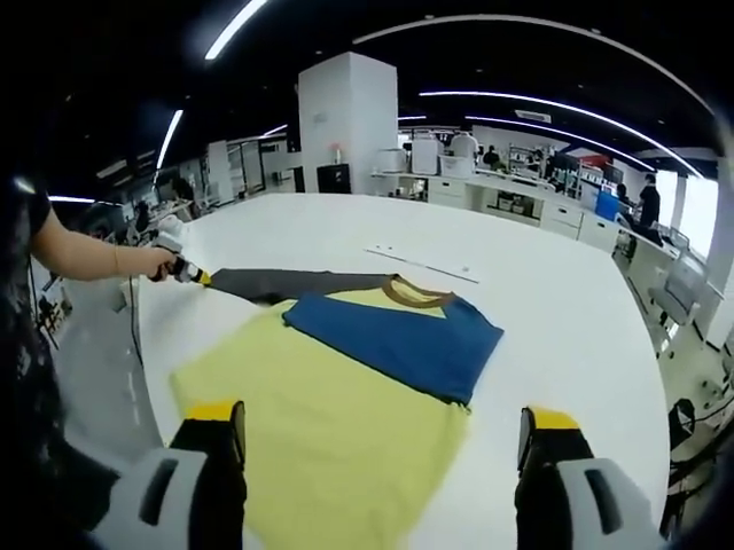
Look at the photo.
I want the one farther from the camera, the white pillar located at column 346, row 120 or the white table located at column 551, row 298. The white pillar.
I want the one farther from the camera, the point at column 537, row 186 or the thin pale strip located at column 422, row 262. The point at column 537, row 186.
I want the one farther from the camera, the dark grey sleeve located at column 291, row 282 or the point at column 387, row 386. The dark grey sleeve located at column 291, row 282.
